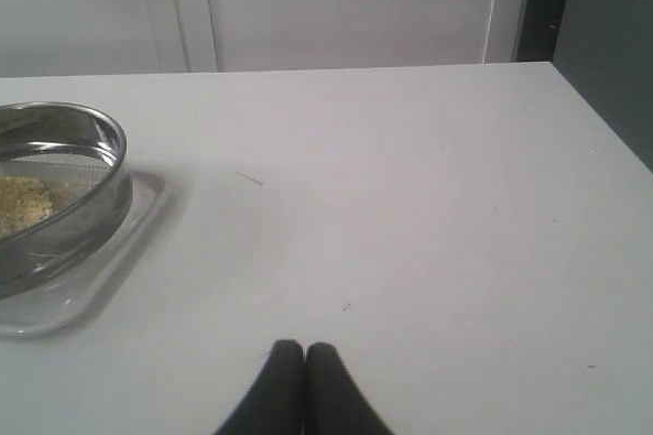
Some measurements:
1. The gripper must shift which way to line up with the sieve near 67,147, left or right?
From what I can see, left.
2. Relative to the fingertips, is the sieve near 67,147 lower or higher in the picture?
The sieve near 67,147 is higher in the picture.
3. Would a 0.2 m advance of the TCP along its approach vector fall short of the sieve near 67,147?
Yep
